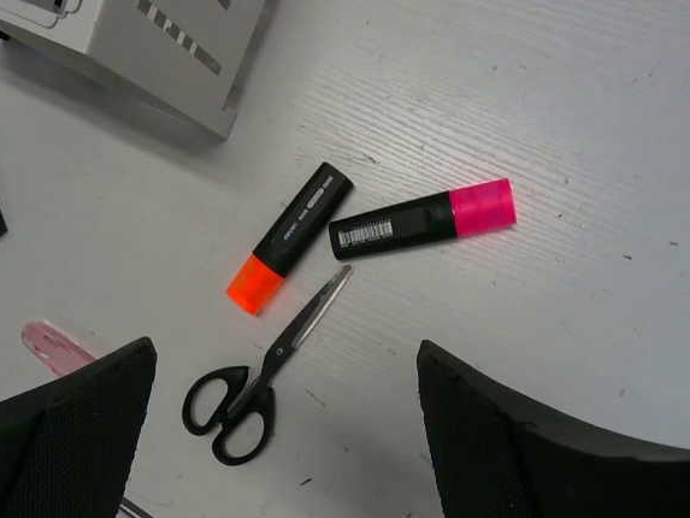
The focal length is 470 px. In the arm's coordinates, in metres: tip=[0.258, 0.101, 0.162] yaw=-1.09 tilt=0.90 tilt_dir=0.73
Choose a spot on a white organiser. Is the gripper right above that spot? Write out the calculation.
White organiser: pixel (177, 51)
Spot straight below the gripper: (366, 318)
Gap right in the image ≈ -0.084 m
Gap up in the image ≈ 0.139 m
Image right, in the arm's axes = (cos(yaw), sin(yaw)) = (cos(-1.09), sin(-1.09)) = (0.462, -0.887)
Image up, in the arm's axes = (-sin(yaw), cos(yaw)) = (0.887, 0.462)
Move = gap right * image right + gap up * image up = -0.084 * (0.462, -0.887) + 0.139 * (0.887, 0.462) = (0.084, 0.139) m
New position = tip + move = (0.258, 0.101) + (0.084, 0.139) = (0.342, 0.240) m
Distance to move = sqrt(0.084^2 + 0.139^2) = 0.162 m
Lined up (within 0.02 m)? 0.162 >= 0.02, so no
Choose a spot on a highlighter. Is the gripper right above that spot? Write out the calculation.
Highlighter: pixel (289, 237)
Spot straight below the gripper: (366, 318)
Gap right in the image ≈ -0.045 m
Gap up in the image ≈ 0.050 m
Image right, in the arm's axes = (cos(yaw), sin(yaw)) = (cos(-1.09), sin(-1.09)) = (0.462, -0.887)
Image up, in the arm's axes = (-sin(yaw), cos(yaw)) = (0.887, 0.462)
Move = gap right * image right + gap up * image up = -0.045 * (0.462, -0.887) + 0.050 * (0.887, 0.462) = (0.024, 0.063) m
New position = tip + move = (0.258, 0.101) + (0.024, 0.063) = (0.282, 0.164) m
Distance to move = sqrt(0.024^2 + 0.063^2) = 0.067 m
Lined up (within 0.02 m)? 0.067 >= 0.02, so no
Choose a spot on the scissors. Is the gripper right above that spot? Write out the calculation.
Scissors: pixel (247, 398)
Spot straight below the gripper: (366, 318)
Gap right in the image ≈ -0.078 m
Gap up in the image ≈ -0.055 m
Image right, in the arm's axes = (cos(yaw), sin(yaw)) = (cos(-1.09), sin(-1.09)) = (0.462, -0.887)
Image up, in the arm's axes = (-sin(yaw), cos(yaw)) = (0.887, 0.462)
Move = gap right * image right + gap up * image up = -0.078 * (0.462, -0.887) + (-0.055) * (0.887, 0.462) = (-0.085, 0.044) m
New position = tip + move = (0.258, 0.101) + (-0.085, 0.044) = (0.173, 0.145) m
Distance to move = sqrt((-0.085)^2 + 0.044^2) = 0.096 m
Lined up (within 0.02 m)? 0.096 >= 0.02, so no
